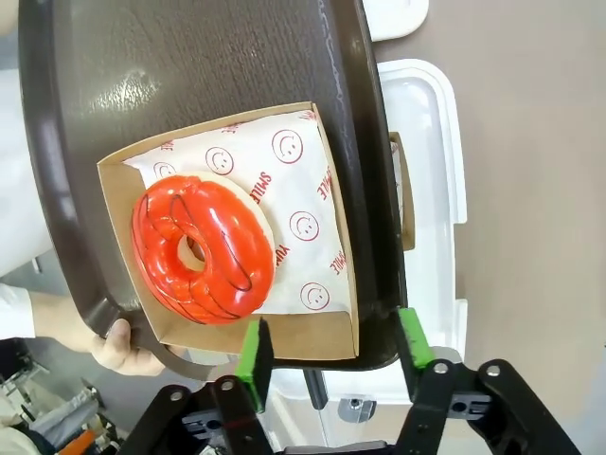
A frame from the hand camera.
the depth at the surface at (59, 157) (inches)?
Around 9.8 in
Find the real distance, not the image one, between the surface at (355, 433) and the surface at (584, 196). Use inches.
Around 20.7 in
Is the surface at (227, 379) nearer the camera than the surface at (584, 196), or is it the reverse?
The surface at (227, 379)
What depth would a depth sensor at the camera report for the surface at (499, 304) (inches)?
Around 15.3 in
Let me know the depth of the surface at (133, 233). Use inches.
Around 7.4 in
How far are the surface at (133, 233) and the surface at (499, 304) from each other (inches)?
Around 16.5 in
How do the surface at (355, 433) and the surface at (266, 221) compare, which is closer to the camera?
The surface at (266, 221)
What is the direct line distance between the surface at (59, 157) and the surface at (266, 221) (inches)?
Around 8.7 in
